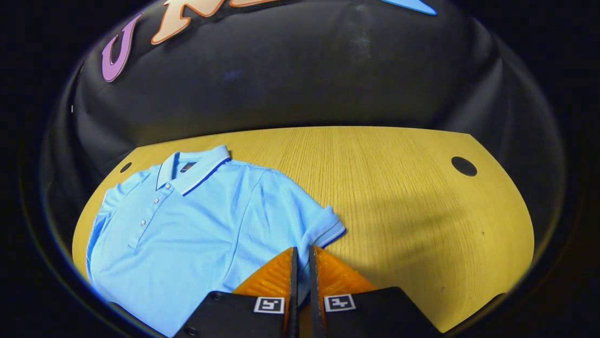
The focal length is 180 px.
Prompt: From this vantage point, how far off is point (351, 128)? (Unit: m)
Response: 0.325 m

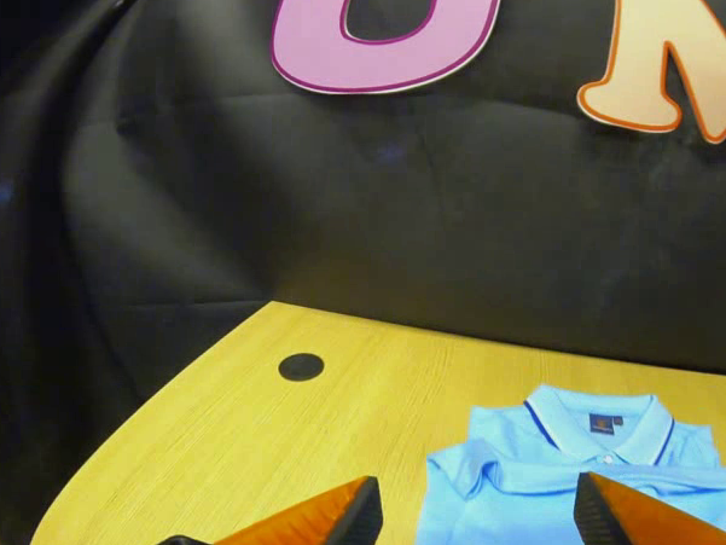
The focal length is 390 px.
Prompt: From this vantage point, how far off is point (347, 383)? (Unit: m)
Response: 0.384 m

